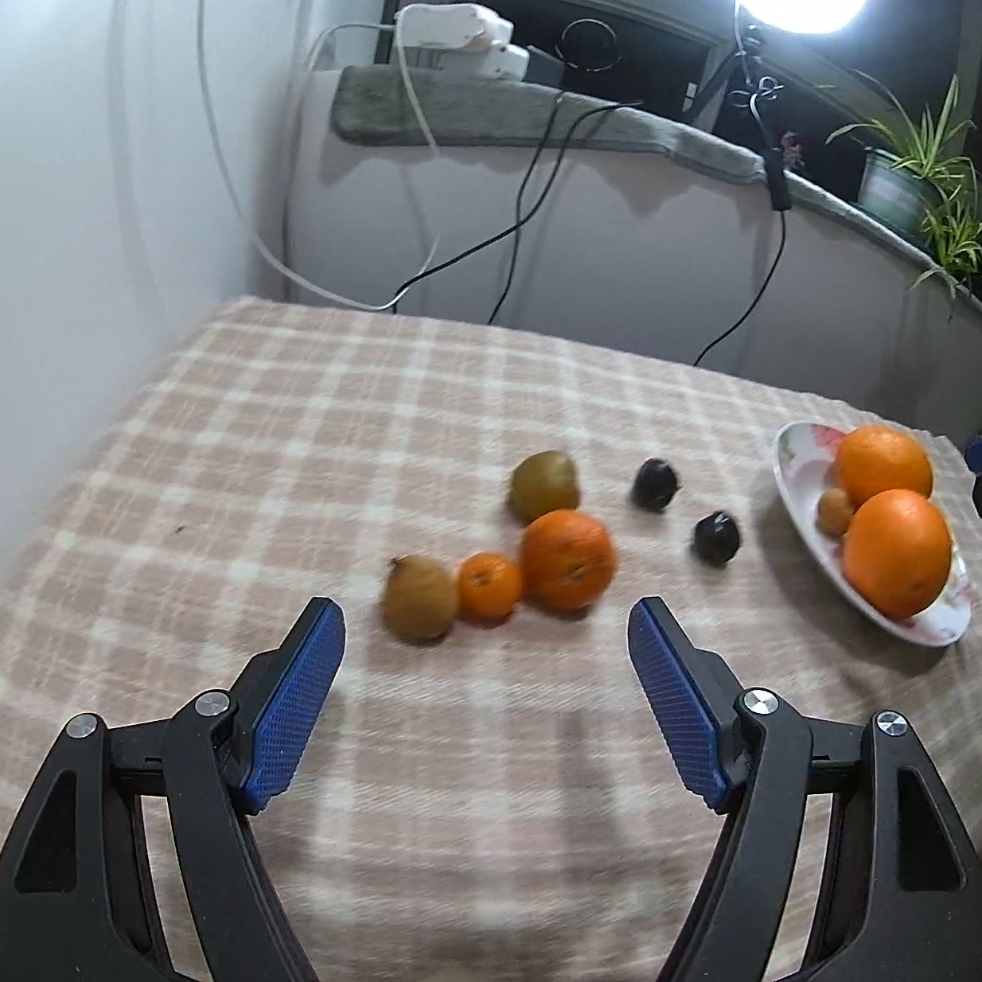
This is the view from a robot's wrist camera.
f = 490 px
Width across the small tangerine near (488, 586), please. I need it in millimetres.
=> Approx. 24 millimetres
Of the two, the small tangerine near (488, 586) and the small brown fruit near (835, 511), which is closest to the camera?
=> The small tangerine
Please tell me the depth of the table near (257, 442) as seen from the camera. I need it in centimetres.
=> Approx. 22.9 centimetres
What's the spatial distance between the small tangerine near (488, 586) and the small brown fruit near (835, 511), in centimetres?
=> Approx. 21.4 centimetres
